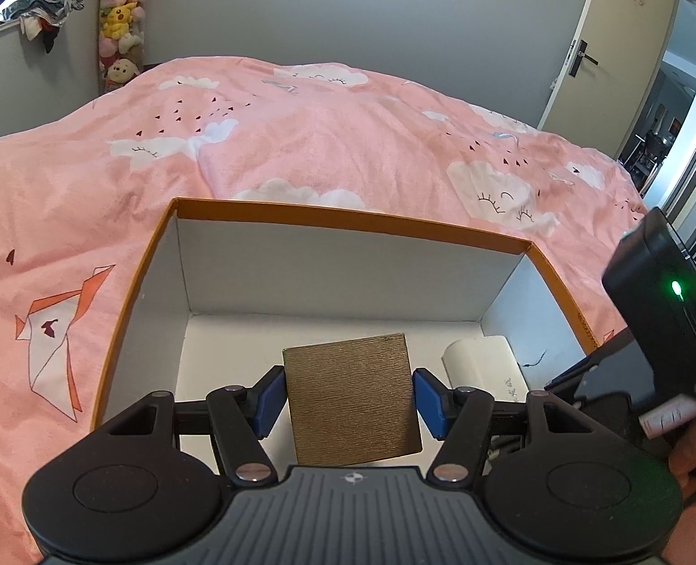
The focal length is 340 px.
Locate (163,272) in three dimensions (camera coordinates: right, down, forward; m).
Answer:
(-0.116, -0.007, 0.188)

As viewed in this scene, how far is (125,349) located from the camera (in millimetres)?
126

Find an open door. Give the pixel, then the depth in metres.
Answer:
(581,62), 1.240 metres

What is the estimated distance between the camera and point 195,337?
257 millimetres

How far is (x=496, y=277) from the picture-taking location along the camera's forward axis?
0.292 m

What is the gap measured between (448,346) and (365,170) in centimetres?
20.6

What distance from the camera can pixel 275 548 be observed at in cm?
3.9

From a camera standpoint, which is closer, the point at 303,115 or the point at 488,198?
the point at 303,115

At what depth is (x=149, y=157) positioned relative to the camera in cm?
38.7

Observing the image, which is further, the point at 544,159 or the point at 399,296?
the point at 544,159

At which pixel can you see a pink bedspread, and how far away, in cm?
(307, 143), 36.6 cm

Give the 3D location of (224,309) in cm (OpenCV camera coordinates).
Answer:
(-10.9, 2.3, 28.1)

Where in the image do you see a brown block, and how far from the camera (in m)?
(352, 399), 0.135 m

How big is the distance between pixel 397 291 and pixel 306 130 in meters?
0.234

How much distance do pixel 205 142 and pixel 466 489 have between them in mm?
445

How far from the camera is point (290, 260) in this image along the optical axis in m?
0.253

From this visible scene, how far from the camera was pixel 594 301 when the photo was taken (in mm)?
316

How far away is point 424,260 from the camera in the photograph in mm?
268

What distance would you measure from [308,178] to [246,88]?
0.473m

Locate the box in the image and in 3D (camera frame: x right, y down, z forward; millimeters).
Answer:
[141, 286], at (-106, 2, 149)

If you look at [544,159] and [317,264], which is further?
[544,159]
